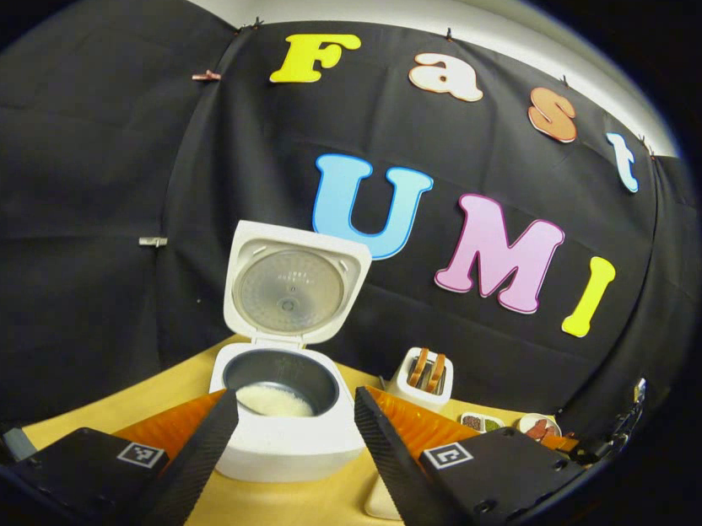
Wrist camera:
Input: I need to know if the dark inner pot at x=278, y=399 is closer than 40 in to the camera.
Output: Yes.
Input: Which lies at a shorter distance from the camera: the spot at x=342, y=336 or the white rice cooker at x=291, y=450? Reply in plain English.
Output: When the spot at x=342, y=336 and the white rice cooker at x=291, y=450 are compared by distance to the camera, the closer is the white rice cooker at x=291, y=450.
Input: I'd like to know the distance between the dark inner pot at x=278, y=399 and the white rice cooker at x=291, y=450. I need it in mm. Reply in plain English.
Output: The segment joining the dark inner pot at x=278, y=399 and the white rice cooker at x=291, y=450 has a length of 248 mm.
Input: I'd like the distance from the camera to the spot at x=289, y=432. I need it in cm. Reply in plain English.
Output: The depth of the spot at x=289, y=432 is 25.3 cm.
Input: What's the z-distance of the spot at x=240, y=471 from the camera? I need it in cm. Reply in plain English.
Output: The spot at x=240, y=471 lies at roughly 22.6 cm from the camera.
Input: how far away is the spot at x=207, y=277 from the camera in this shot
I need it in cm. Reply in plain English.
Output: Looking through the camera, the spot at x=207, y=277 is about 80.6 cm away.
